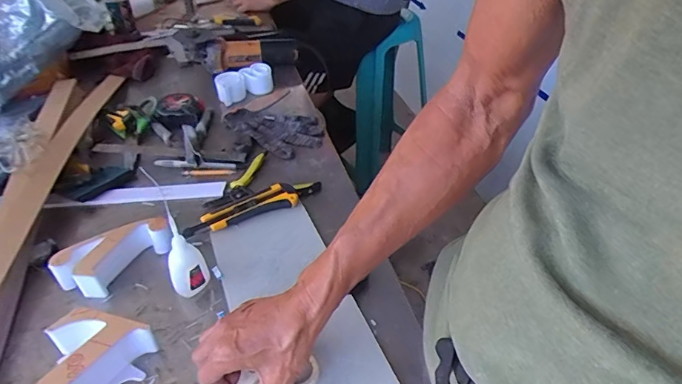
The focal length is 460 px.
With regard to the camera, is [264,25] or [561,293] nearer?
[561,293]

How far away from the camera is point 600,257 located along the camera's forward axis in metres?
0.232

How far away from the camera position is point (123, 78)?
102.1 centimetres

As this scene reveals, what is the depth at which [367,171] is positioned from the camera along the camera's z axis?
1.833m

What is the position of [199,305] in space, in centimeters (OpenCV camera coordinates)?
(-16.7, 13.4, 54.3)

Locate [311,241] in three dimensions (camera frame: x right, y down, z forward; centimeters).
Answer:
(-4.0, 6.7, 62.6)

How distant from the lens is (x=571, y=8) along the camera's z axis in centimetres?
22.9

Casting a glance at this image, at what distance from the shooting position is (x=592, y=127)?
218 millimetres

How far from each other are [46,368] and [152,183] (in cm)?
31.5

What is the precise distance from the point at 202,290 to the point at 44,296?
19.0cm

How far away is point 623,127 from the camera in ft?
0.663

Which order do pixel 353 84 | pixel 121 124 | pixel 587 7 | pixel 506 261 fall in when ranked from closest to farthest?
pixel 587 7
pixel 506 261
pixel 121 124
pixel 353 84

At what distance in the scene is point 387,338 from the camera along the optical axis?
0.507 m

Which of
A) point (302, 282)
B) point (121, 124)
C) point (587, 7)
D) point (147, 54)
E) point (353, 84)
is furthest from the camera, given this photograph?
point (353, 84)

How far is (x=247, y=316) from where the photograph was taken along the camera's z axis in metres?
0.409

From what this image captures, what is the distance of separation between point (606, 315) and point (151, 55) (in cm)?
112.0

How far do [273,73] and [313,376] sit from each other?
2.430ft

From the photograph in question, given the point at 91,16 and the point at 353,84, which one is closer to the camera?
the point at 91,16

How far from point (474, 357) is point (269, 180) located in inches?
19.71

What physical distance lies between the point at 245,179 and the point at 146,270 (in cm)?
20.2

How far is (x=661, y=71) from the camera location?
0.585 feet

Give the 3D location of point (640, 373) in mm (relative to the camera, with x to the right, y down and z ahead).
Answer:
(129, 79, 199)

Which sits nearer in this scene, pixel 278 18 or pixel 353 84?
pixel 278 18
